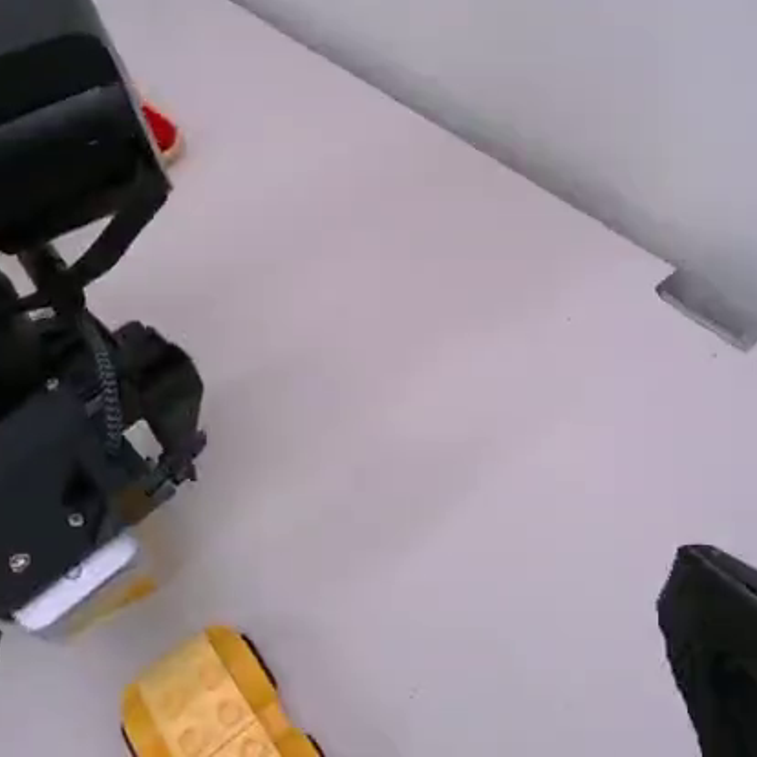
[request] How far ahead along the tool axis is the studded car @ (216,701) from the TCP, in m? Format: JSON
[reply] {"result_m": 0.111}
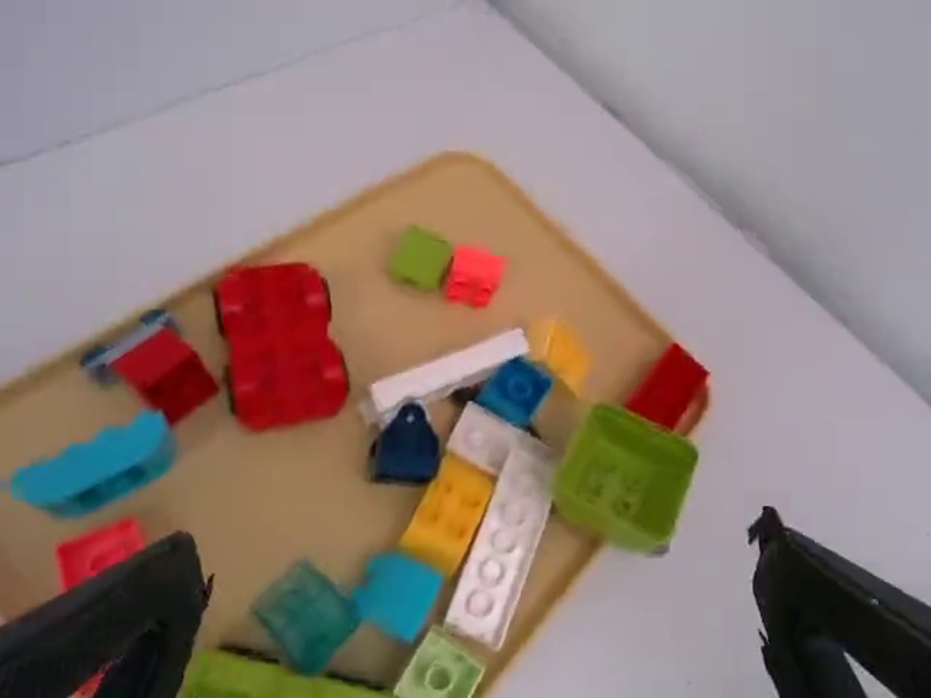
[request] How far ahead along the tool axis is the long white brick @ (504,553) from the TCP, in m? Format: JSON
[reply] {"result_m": 0.149}
